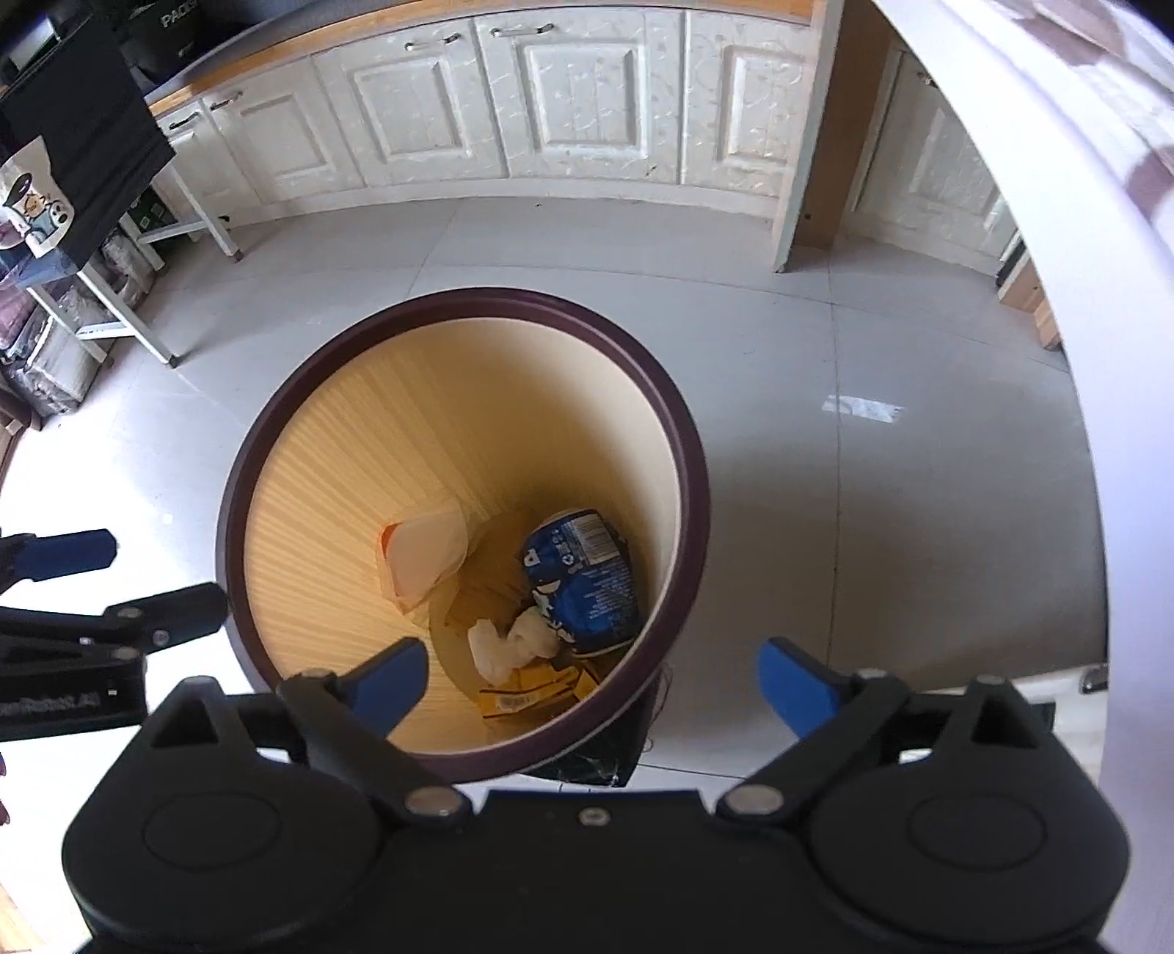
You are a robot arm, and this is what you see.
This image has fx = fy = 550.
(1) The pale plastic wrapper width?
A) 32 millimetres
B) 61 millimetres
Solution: B
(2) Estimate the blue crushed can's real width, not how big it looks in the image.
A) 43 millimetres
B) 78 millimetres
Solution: B
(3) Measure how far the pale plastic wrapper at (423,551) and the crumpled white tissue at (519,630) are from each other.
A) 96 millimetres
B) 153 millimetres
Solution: A
